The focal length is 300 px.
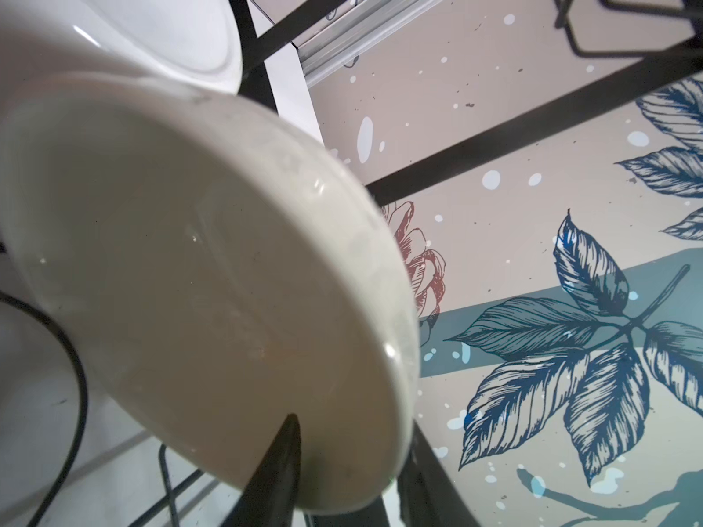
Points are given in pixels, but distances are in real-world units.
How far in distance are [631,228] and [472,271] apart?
18.2 centimetres

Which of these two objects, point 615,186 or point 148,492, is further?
point 615,186

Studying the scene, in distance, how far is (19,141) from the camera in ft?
0.22

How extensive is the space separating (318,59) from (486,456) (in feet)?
2.04

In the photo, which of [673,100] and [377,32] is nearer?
[673,100]

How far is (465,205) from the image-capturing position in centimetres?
41.8

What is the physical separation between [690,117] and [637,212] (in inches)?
4.03

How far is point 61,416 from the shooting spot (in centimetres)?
10.5

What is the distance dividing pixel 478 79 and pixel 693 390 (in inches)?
17.13

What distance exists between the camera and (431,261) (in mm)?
444

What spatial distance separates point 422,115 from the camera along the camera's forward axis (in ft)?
1.41

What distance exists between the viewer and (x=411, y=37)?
1.408ft

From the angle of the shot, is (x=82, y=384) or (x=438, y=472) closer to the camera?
(x=438, y=472)

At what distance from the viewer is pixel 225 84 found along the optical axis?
0.12 meters

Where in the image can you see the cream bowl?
[186, 273]

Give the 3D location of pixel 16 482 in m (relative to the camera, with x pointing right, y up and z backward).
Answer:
(-0.103, -0.063, -0.092)

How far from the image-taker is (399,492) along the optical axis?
0.09m

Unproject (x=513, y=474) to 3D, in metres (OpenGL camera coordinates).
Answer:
(0.233, -0.283, -0.428)
